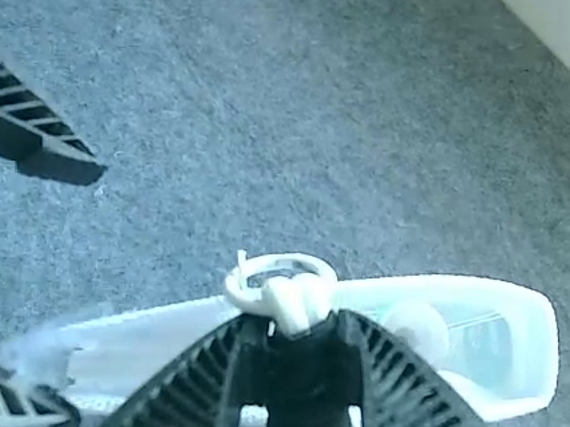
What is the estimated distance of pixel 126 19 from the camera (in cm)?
43.6

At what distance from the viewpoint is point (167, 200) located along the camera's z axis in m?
0.381

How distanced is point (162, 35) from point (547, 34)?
32.8 cm

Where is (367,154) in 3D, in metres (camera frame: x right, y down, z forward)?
(0.058, -0.041, 0.420)

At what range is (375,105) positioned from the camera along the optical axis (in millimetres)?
442

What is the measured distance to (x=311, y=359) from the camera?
0.384 ft

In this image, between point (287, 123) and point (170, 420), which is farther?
point (287, 123)

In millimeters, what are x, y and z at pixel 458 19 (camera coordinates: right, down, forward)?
(147, -165, 502)

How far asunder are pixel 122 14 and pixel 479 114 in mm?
273

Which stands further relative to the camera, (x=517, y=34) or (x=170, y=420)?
(x=517, y=34)

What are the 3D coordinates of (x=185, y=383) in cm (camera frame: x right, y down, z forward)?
(-1.6, 2.8, 10.3)

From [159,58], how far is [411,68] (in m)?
0.188

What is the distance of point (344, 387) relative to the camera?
0.384ft

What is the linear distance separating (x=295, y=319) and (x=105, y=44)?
1.163 ft

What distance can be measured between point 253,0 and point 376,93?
11.8 cm

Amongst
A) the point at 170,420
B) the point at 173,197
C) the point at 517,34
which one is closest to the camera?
the point at 170,420

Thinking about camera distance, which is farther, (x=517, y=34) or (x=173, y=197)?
(x=517, y=34)

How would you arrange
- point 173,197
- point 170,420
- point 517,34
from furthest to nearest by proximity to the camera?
point 517,34 → point 173,197 → point 170,420

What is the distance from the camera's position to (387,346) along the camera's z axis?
115mm

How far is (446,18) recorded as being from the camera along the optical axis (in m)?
0.499

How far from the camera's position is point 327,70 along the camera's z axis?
0.448 meters

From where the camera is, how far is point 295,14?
467 mm

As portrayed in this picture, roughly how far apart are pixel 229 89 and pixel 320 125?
68 mm
